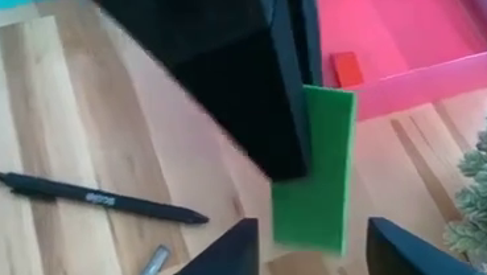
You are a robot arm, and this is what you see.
(1) Left or right: where is the red eraser at 345,66 relative to the jaws?
Solution: Right.
(2) Going 0.17 m along the direction the fingers point: short of the red eraser at 345,66 still? (Y/N)
Solution: Y.
